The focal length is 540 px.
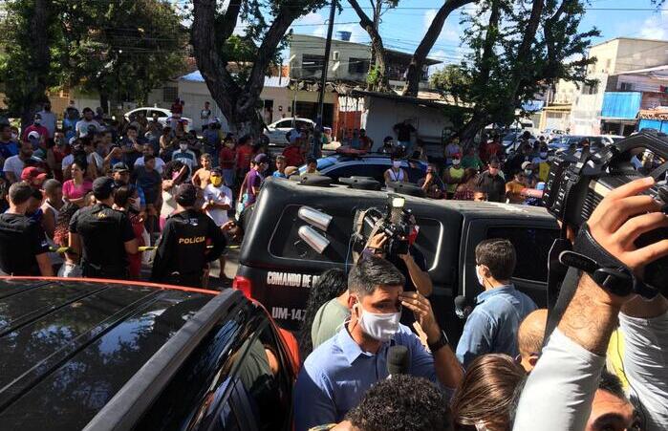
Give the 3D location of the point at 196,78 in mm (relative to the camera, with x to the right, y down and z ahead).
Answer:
(-9349, -9284, 36719)

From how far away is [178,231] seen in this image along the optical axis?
4.71 meters

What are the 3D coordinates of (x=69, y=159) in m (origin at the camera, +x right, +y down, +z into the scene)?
(-4.10, -0.87, 8.38)

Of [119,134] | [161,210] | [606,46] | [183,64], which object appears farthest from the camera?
[606,46]

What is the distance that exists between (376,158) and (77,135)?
284 inches

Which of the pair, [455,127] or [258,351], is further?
[455,127]

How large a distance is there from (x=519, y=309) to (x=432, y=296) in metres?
0.95

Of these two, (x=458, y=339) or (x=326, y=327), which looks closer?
(x=326, y=327)

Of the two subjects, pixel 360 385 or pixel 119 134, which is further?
pixel 119 134

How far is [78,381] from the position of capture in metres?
1.53

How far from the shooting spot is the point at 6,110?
65.7ft

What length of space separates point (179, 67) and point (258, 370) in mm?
38908

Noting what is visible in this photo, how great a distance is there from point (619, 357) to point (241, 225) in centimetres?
577

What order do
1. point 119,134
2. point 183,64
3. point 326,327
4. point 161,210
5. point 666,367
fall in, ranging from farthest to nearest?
point 183,64, point 119,134, point 161,210, point 326,327, point 666,367

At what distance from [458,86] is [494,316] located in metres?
13.9

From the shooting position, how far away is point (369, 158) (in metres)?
9.55

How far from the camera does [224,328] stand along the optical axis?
7.13 ft

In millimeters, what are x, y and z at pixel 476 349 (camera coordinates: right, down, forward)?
(795, 747, 3018)

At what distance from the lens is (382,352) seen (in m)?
2.52

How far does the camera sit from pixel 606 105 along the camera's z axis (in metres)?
42.3

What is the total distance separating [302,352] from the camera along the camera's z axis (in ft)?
11.1

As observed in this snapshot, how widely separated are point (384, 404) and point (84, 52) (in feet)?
102

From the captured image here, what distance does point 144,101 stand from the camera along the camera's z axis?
3697 cm
